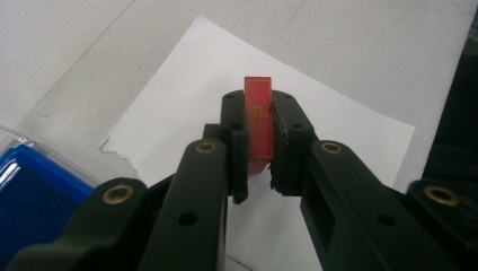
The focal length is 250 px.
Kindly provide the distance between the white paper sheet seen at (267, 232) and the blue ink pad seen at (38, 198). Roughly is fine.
104 mm

